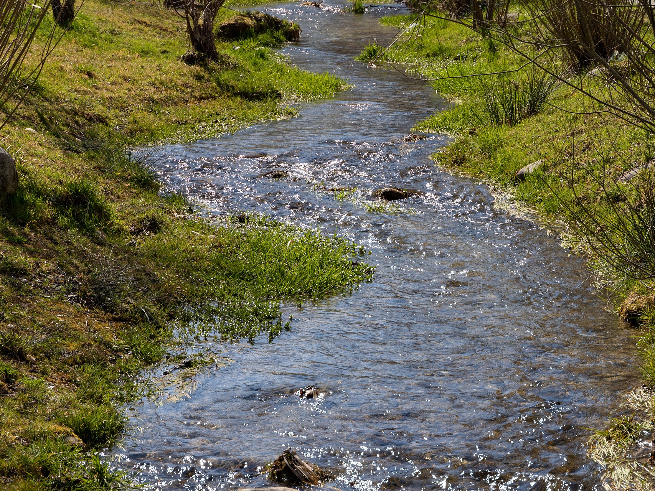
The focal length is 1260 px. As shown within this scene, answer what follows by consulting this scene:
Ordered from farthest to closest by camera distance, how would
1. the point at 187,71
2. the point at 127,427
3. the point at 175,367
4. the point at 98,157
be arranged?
the point at 187,71
the point at 98,157
the point at 175,367
the point at 127,427

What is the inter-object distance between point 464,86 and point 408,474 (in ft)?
68.6

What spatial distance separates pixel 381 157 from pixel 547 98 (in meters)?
3.18

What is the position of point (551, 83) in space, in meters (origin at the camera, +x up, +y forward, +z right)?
(2.65, 20.52, 3.67)

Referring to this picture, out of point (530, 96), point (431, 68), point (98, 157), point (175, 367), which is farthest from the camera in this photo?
point (431, 68)

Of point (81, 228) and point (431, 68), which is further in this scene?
point (431, 68)

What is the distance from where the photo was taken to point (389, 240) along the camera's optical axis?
1427 centimetres

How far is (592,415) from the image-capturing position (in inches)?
329

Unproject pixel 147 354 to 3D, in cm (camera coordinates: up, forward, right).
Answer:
(-84, 965, -138)

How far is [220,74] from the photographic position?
27.3 meters

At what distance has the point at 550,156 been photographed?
57.3 feet

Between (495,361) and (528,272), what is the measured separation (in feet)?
10.3

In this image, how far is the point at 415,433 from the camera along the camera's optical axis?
802 centimetres

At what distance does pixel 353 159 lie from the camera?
783 inches

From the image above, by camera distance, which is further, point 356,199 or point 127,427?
point 356,199

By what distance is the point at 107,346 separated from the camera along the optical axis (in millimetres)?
9561

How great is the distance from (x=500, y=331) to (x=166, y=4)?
3075 centimetres

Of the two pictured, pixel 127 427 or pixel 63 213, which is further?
pixel 63 213

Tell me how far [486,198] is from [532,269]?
4157 mm

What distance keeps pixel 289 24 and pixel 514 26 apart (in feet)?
118

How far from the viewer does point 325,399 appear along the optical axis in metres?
8.70

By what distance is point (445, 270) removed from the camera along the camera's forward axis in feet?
41.9

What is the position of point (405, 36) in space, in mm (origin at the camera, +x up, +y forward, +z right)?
(6343, 38085, 2360)
